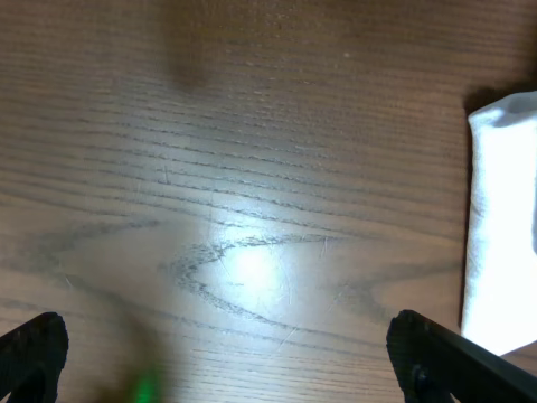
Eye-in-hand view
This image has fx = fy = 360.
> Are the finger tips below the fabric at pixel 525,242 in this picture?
yes
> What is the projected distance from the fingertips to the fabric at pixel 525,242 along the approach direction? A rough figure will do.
roughly 11 cm
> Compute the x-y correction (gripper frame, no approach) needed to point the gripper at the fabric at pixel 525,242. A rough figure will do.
right by 17 cm, then down by 4 cm
